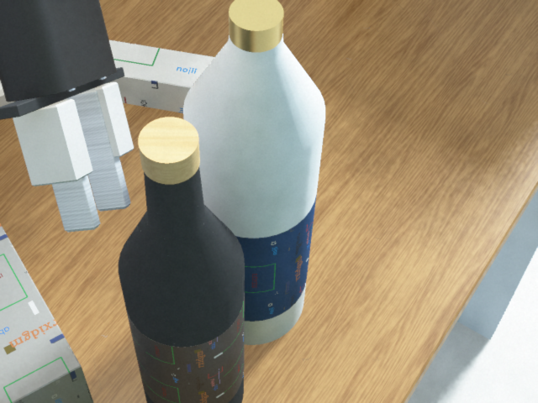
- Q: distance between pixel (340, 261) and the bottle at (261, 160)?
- 10.1 inches
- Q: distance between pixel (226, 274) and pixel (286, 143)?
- 3.3 inches
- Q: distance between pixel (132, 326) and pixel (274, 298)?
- 5.3 inches
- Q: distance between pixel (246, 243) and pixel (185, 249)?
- 4.2 inches
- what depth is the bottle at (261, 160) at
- 20.0 inches
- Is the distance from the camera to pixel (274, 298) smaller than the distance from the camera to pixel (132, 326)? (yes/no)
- no
